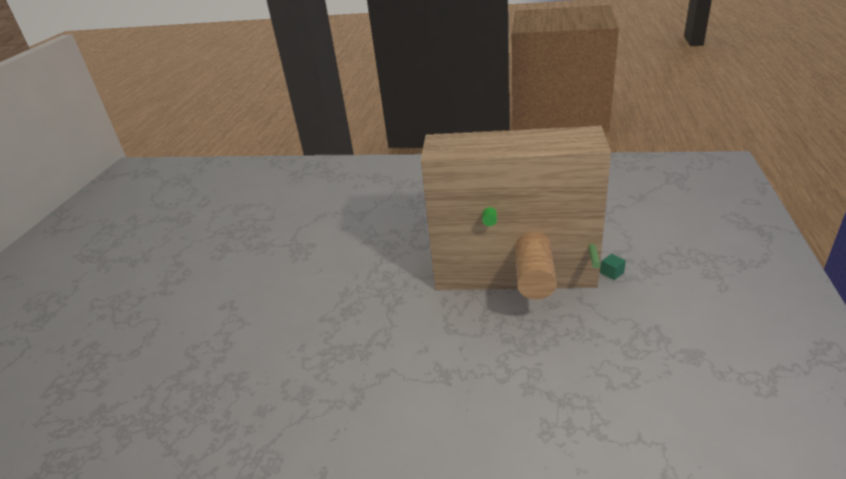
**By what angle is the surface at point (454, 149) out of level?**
0°.

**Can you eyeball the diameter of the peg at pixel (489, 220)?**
15 mm.

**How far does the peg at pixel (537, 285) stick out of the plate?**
67 mm.

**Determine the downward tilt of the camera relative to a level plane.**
35°.

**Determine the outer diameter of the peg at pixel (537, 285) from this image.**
39 mm.

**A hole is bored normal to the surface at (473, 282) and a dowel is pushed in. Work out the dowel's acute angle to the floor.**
0°.

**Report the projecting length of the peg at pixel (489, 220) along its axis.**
14 mm.

